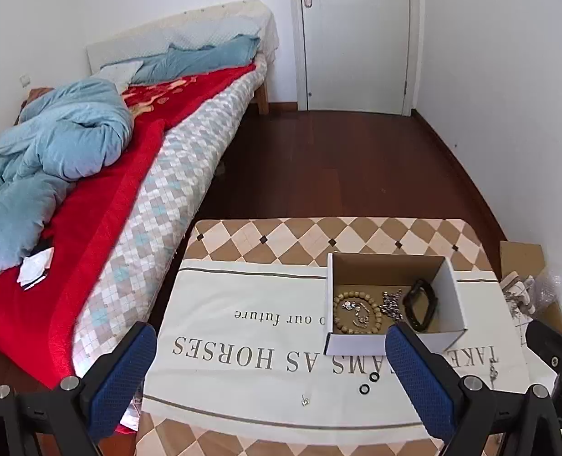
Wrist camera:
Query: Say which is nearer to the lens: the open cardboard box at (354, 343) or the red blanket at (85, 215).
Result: open cardboard box
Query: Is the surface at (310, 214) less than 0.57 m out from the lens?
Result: no
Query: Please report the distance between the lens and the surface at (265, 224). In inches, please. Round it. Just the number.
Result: 21
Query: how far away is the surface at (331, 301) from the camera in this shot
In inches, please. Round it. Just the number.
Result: 13
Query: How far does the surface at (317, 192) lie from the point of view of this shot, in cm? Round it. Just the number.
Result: 132
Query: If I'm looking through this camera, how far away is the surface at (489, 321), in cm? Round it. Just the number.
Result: 34
